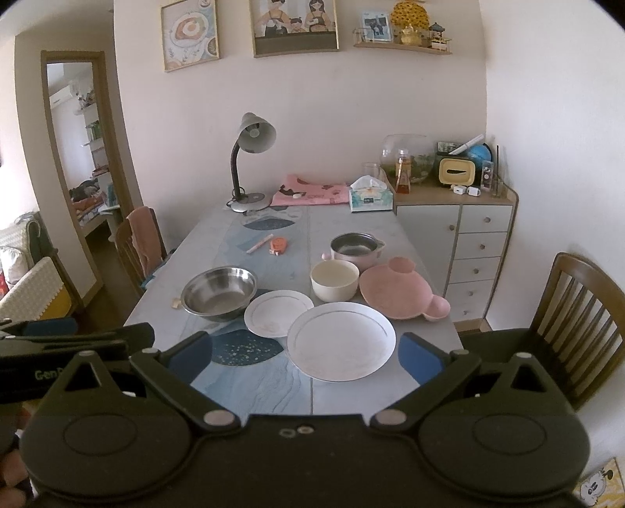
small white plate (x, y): (277, 313)
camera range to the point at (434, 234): 116.2 centimetres
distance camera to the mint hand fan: No mint hand fan in view
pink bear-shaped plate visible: YES
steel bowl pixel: (219, 292)
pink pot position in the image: (356, 244)
